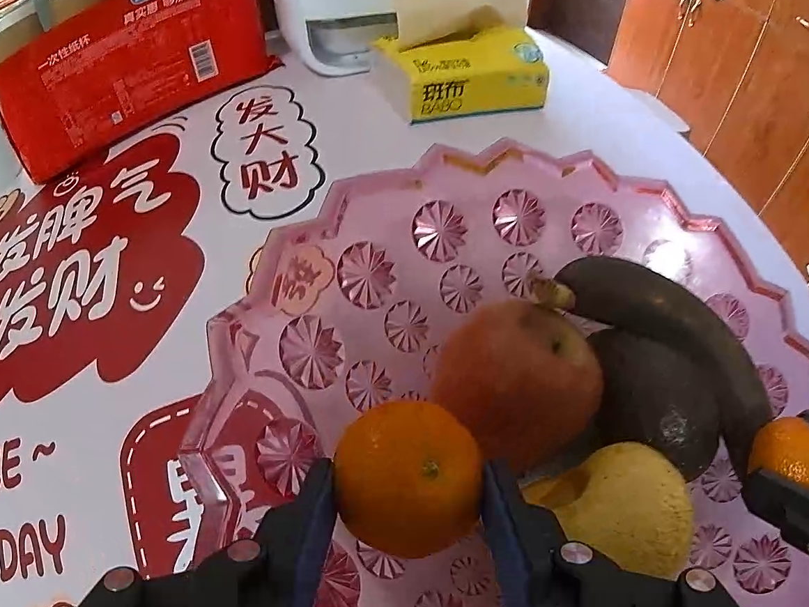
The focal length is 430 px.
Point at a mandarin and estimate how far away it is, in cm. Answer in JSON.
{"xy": [407, 461], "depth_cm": 10.6}
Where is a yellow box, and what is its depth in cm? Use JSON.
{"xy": [492, 71], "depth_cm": 28.0}
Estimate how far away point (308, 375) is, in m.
0.16
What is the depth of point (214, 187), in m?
0.28
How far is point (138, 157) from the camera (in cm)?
30.5
